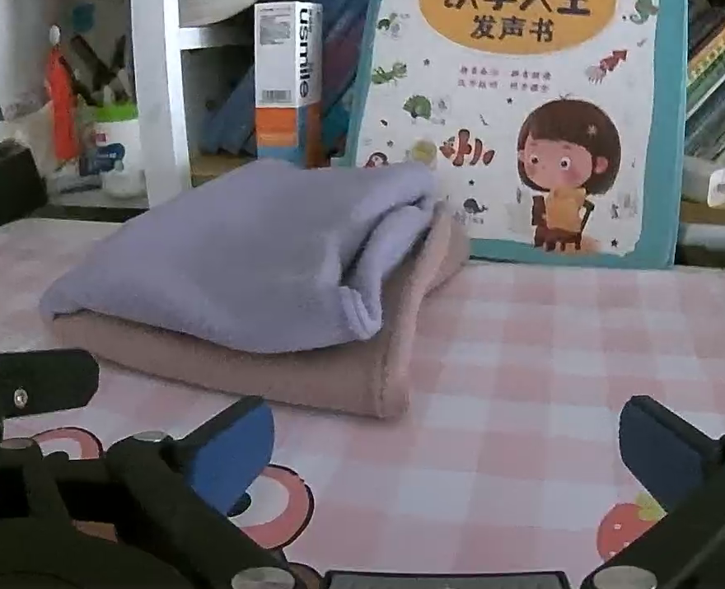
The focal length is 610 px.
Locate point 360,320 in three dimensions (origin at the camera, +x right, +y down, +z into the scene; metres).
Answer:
(-0.001, 0.010, 0.238)

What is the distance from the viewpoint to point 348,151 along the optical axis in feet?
1.48

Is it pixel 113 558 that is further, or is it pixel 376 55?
pixel 376 55

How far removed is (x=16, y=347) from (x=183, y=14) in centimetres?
31.8

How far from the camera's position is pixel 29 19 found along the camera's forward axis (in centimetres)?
73.5

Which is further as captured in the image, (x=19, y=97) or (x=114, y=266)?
(x=19, y=97)

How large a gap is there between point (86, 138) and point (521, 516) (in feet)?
1.90

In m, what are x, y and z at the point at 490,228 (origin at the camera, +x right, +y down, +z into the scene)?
(0.086, -0.044, 0.408)

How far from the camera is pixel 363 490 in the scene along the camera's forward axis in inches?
8.44

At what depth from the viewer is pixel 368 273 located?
0.856 ft

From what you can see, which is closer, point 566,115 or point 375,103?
point 566,115

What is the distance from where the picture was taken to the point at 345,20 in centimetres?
49.3

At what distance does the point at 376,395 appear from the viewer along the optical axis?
9.56 inches

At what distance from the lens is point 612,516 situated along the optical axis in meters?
0.19

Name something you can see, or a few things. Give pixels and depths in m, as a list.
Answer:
- pink checked desk (710, 352): 0.277 m
- picture book (530, 79): 0.393 m

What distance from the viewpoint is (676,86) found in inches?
13.98

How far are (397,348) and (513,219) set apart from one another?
7.50 inches

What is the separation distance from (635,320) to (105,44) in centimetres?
82.7
